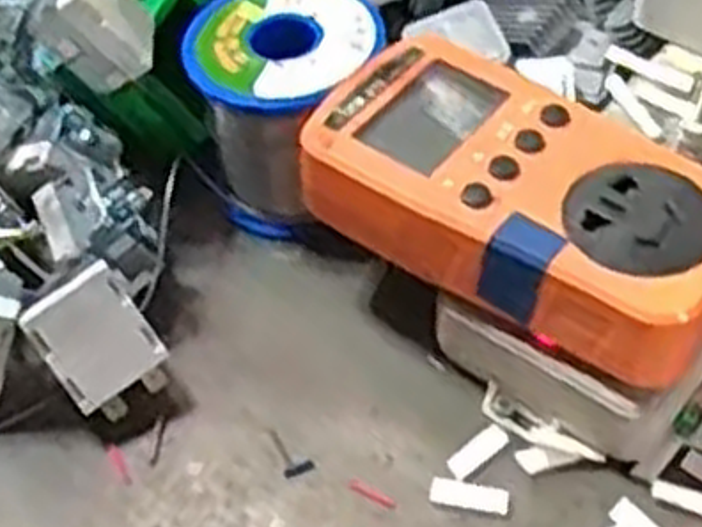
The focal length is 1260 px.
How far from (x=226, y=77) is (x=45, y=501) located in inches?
5.53

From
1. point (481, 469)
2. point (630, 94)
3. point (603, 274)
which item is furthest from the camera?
point (630, 94)

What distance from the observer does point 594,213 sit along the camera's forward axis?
0.348 metres

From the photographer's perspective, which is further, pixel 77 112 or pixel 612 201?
pixel 77 112

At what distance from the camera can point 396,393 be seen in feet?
1.282

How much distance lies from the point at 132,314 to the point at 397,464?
0.295 ft

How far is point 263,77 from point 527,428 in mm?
135

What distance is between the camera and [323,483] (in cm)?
37.3

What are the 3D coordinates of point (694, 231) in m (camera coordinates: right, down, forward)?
(0.093, -0.009, 0.342)

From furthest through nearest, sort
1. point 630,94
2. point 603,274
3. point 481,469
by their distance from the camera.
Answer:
point 630,94 > point 481,469 > point 603,274

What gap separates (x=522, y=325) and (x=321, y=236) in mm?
96

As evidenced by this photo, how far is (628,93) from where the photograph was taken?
1.396 ft

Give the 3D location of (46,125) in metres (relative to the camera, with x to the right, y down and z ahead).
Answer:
(-0.103, -0.047, 0.424)

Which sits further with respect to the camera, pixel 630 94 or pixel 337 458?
pixel 630 94

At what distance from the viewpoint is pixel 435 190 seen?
352mm

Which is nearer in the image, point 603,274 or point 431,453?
point 603,274

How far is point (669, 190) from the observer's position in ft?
1.158

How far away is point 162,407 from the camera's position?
392 mm

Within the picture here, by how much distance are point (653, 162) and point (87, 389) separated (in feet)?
0.582

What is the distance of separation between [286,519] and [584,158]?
133 millimetres

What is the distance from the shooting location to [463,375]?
388 mm

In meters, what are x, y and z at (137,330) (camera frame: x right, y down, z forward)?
(-0.063, 0.020, 0.376)

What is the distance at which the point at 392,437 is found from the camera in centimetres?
38.1
